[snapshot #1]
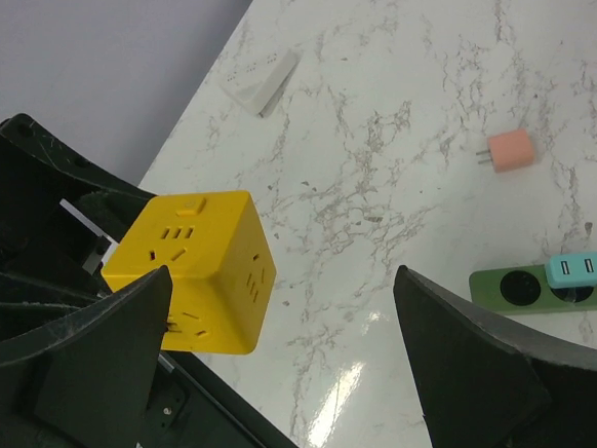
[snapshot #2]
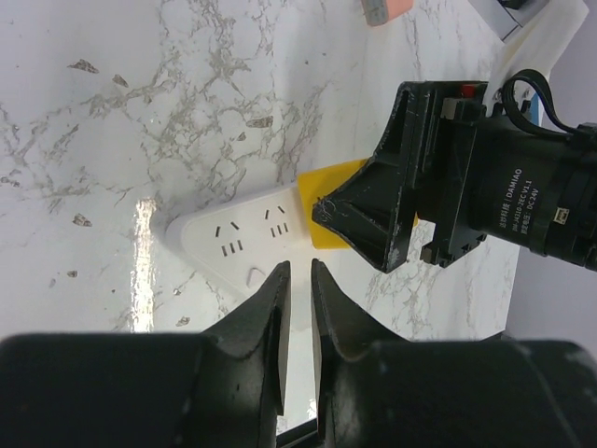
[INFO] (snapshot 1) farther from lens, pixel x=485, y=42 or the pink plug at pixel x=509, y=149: pixel x=485, y=42
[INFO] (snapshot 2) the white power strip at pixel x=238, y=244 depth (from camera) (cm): 26.0
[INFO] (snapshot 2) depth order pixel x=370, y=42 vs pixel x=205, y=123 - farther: pixel x=370, y=42
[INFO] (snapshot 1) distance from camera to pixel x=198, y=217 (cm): 19.2
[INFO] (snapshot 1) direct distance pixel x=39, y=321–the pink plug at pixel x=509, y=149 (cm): 49.0
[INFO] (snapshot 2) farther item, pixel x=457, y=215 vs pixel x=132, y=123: pixel x=132, y=123
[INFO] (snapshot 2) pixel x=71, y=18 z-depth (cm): 20.5
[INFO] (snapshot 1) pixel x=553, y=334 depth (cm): 42.1
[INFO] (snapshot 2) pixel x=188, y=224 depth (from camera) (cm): 23.8
